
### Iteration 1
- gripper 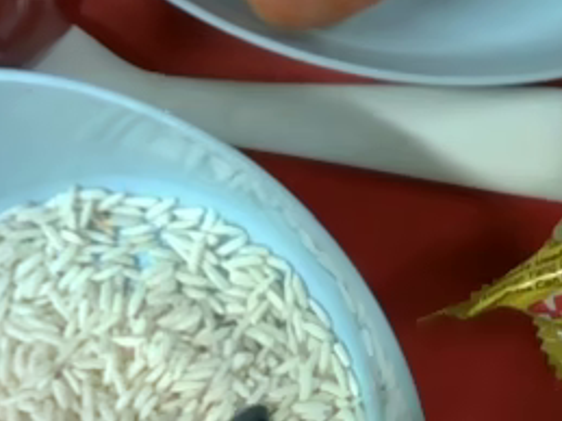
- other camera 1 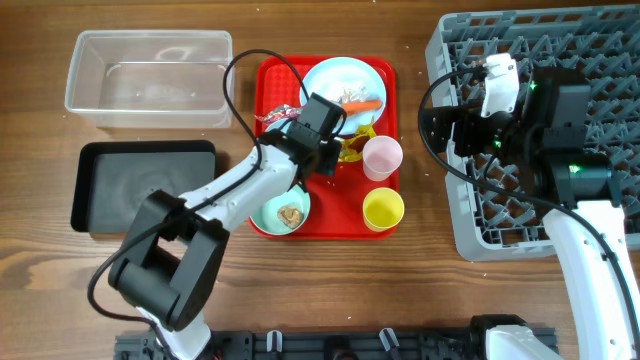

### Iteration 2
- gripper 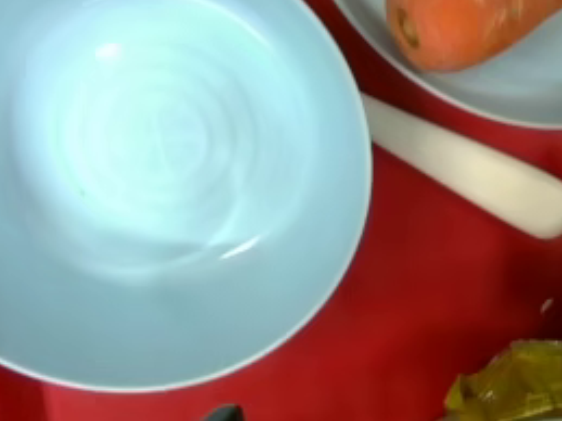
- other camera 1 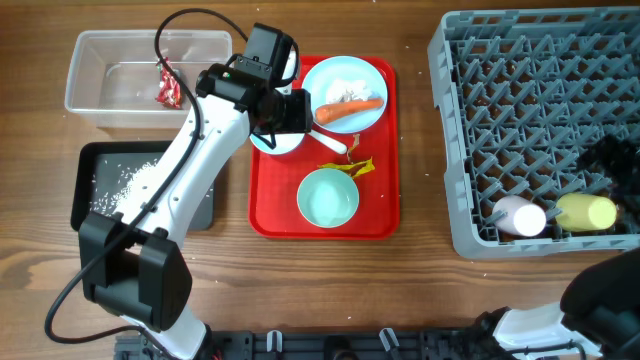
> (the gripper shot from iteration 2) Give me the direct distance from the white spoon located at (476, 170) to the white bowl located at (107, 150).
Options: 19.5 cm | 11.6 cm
11.6 cm
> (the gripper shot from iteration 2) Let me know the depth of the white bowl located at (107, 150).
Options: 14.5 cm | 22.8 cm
22.8 cm
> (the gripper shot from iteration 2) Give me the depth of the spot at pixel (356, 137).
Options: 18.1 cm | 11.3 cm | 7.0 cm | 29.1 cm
18.1 cm
